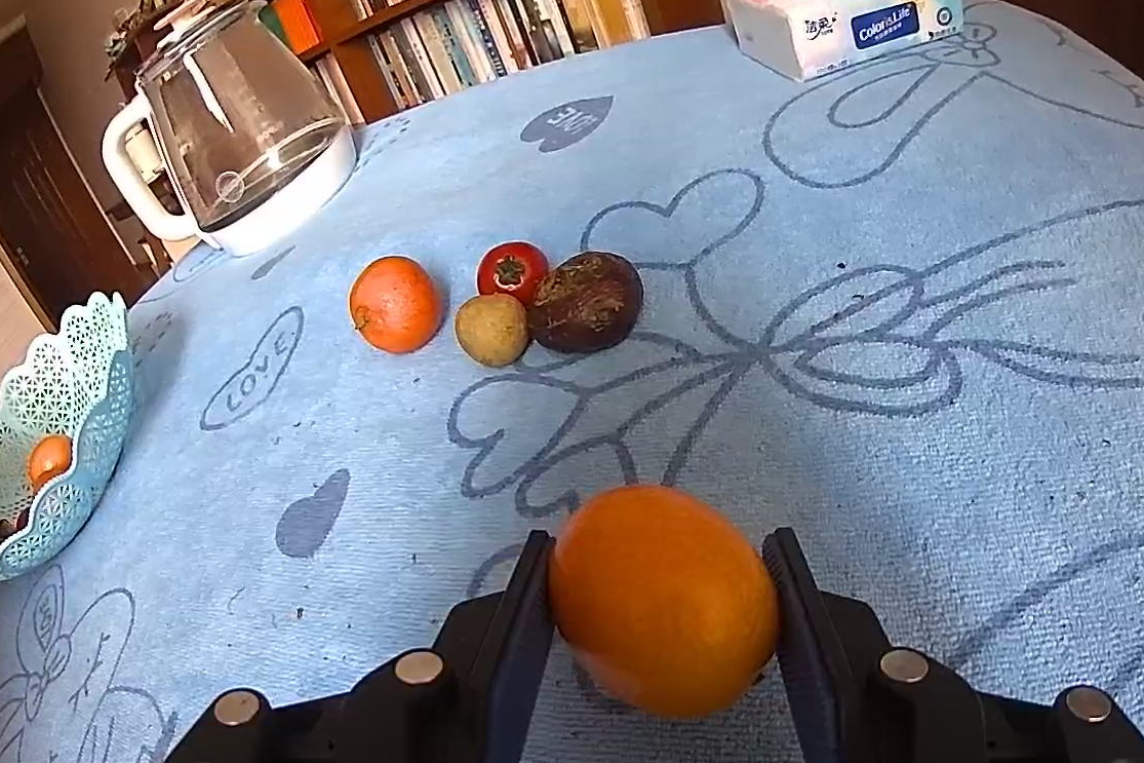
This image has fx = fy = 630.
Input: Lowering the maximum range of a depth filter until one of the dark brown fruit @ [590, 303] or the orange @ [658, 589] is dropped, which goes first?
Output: the dark brown fruit
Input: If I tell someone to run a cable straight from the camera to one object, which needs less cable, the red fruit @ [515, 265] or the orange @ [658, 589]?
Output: the orange
